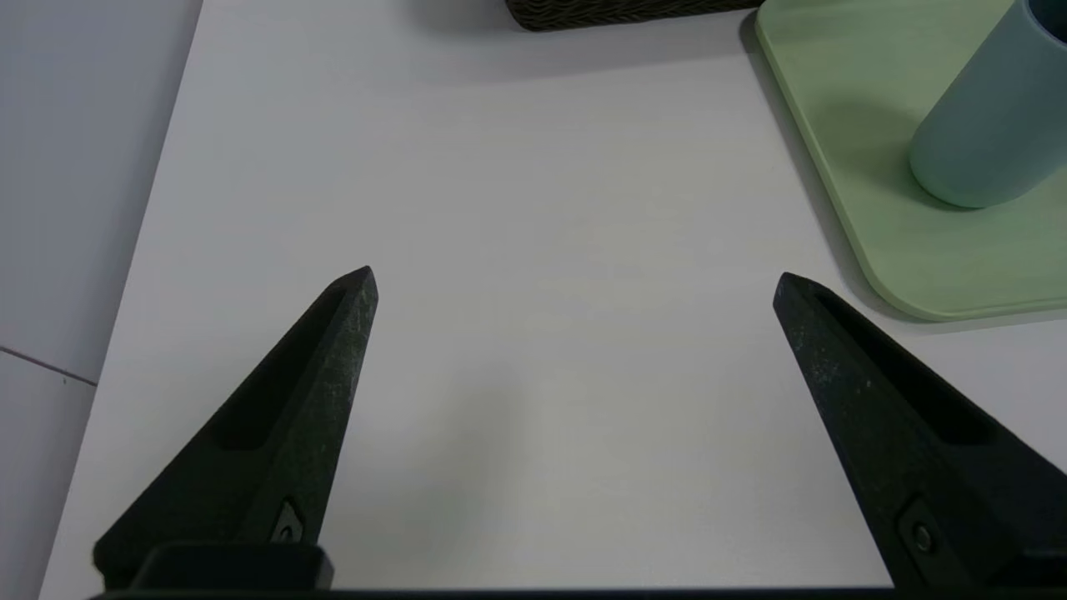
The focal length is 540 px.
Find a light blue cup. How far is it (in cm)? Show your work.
Position in the image: (993, 126)
Edges: (988, 36), (988, 207)
Size in pixels = 207 - 36 = 171 px
Real size ≈ 9.0 cm
Depth = focal length · real size / size in pixels = 540 · 9.0 / 171 = 28.4 cm
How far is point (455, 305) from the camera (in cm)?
29.9
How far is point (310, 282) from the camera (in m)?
0.31
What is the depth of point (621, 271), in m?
0.30
